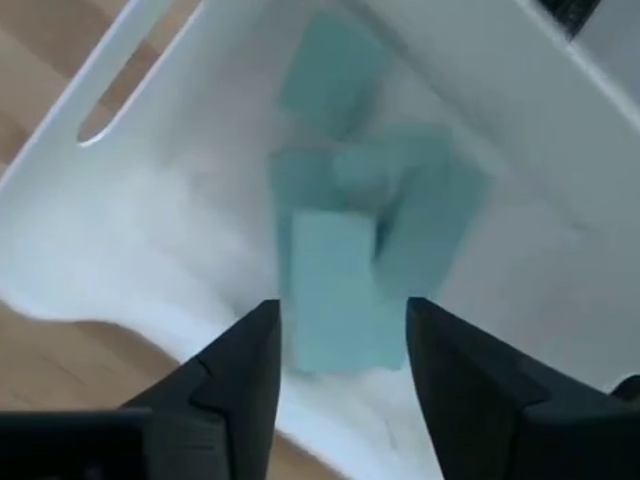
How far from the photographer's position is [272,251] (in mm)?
199

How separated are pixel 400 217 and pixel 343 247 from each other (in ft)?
0.094

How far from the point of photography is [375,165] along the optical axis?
191 millimetres

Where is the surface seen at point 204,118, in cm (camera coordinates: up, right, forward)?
(5.0, -4.8, 18.5)

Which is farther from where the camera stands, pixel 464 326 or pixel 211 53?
pixel 211 53

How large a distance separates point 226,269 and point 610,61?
0.605ft

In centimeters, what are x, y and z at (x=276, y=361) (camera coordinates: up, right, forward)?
(-2.5, -0.9, 9.3)

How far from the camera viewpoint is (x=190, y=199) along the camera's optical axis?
0.191 m

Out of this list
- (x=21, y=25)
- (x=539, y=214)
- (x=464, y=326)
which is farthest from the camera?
(x=539, y=214)

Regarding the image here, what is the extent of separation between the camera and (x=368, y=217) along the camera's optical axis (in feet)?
0.634

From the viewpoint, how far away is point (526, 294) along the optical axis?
0.704 feet

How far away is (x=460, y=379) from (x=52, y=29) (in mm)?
193

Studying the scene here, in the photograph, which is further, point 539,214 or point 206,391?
point 539,214

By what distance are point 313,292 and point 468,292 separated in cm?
7.5

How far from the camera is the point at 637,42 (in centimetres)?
18.8

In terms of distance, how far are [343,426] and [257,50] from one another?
0.176 m

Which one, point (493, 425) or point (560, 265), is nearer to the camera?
point (493, 425)

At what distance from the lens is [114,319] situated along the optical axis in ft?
0.631

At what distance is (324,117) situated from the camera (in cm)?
18.5

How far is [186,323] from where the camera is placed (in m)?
0.203

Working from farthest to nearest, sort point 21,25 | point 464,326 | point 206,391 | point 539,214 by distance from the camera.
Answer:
point 539,214 → point 21,25 → point 464,326 → point 206,391

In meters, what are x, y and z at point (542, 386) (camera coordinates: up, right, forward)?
(-0.021, 0.032, 0.065)

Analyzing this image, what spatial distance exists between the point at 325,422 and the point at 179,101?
16.2 centimetres
